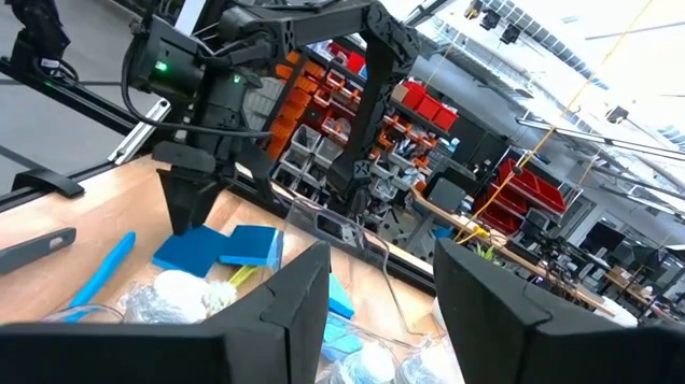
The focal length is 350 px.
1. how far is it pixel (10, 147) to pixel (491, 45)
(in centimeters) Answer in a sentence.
Pixel (10, 147) and pixel (491, 45) are 443.1 centimeters apart.
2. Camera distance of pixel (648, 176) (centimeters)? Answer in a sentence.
Pixel (648, 176) sits 447.9 centimeters from the camera.
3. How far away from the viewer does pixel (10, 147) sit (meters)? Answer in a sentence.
Relative to the camera, pixel (10, 147) sits at a depth of 1.698 meters.
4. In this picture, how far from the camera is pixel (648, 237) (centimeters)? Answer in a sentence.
The z-distance from the camera to pixel (648, 237) is 463.0 centimeters.
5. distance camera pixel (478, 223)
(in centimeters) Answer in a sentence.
Relative to the camera, pixel (478, 223) sits at a depth of 240.5 centimeters.
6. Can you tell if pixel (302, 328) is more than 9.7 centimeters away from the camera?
No
